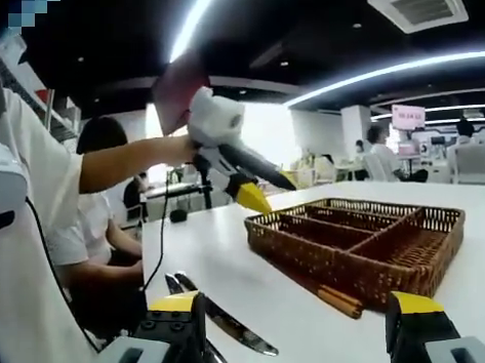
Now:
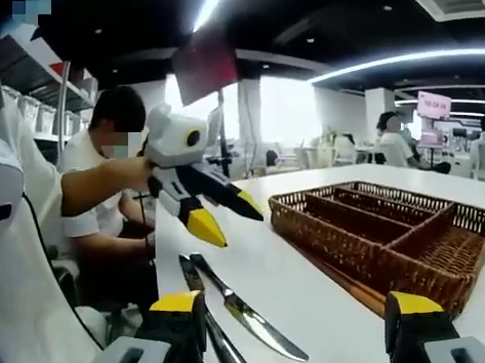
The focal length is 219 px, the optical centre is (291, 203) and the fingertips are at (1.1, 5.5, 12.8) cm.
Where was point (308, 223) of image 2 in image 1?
[278, 238]
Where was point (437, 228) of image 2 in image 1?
[404, 232]
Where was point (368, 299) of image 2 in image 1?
[336, 301]
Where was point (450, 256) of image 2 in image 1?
[418, 257]
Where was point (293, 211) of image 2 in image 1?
[266, 229]
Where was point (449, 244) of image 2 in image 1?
[418, 246]
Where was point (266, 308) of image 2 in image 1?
[241, 312]
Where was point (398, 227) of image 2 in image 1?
[363, 234]
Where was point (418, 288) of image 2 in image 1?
[379, 285]
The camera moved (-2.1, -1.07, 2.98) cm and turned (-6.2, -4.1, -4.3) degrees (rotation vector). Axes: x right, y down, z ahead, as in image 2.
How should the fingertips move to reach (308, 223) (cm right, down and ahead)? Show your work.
Same point in image 1: (278, 238)
Lens distortion: small
Corrected for the turn = (278, 238) rotated by (6.2, 4.1, 4.3) degrees = (292, 214)
Shift in x = 292 - 308 = -16 px
Pixels from centre = 292 - 291 = 1 px
Depth = (focal length * move right - pixels from centre * move ahead) / shift = (219 * (-2.1) - 1 * 2.98) / (-16) = (-459.9 - 2.98) / (-16) = -462.88 / (-16) = 28.9 cm
Right of the camera = (x - centre x) * depth / focal length = (308 - 291) * 28.9 / 219 = 2.2 cm
Down from the camera = (y - centre y) * depth / focal length = (223 - 203) * 28.9 / 219 = 2.6 cm
Offset = (right, down, depth) - fingertips = (2.2, 2.6, 28.9) - (1.1, 5.5, 12.8) = (1.1, -2.9, 16.1) cm
Between the fingers? no
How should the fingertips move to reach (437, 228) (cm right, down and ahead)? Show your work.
Same point in image 1: (404, 232)
Lens distortion: too large to triangulate
Depth ~ 27.9 cm
Right of the camera ~ 22.4 cm
Down from the camera ~ 3.9 cm
Offset = (right, down, depth) - fingertips = (22.4, 3.9, 27.9) - (1.1, 5.5, 12.8) = (21.3, -1.6, 15.1) cm
Between the fingers? no
